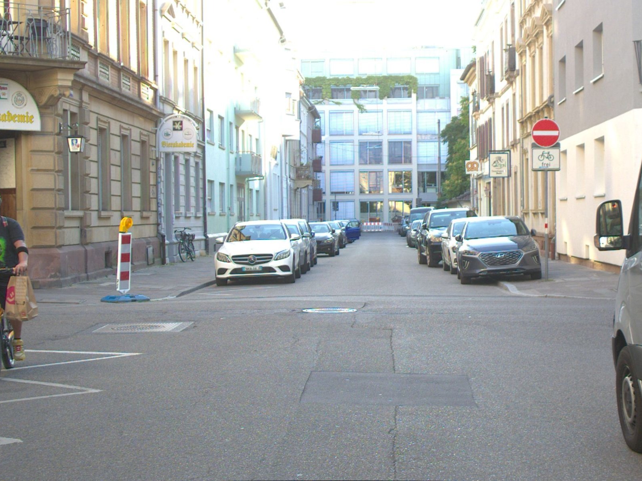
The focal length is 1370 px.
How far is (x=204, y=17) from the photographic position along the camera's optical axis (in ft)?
161

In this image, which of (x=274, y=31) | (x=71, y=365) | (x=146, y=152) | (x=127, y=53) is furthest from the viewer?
(x=274, y=31)

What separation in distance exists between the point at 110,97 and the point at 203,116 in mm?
15738

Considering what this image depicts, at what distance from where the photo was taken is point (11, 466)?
325 inches

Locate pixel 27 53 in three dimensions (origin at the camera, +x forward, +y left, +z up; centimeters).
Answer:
(2755, 589, 372)

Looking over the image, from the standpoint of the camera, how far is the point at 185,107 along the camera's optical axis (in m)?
43.6

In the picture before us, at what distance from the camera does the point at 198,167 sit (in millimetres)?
47774

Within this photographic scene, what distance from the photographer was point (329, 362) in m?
13.3

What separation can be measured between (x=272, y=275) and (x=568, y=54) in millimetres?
13652

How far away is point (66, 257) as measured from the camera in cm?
2787

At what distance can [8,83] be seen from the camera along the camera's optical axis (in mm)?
26852

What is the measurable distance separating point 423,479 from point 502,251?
22.1m

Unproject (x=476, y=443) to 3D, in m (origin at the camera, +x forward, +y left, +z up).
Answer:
(9.00, -1.02, -1.32)

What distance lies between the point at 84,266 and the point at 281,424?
793 inches

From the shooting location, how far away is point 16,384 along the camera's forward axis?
12.4 metres

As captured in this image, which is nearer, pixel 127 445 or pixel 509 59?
pixel 127 445

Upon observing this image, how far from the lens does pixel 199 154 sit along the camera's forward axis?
4732cm

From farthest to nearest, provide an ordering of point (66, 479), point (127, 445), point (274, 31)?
point (274, 31)
point (127, 445)
point (66, 479)

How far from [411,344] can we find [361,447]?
247 inches

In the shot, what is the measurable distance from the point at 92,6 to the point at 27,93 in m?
3.84

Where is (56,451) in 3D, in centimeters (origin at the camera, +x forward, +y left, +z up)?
(864, 166, -132)

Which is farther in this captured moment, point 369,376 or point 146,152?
point 146,152

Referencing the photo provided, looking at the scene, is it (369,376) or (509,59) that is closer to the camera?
(369,376)
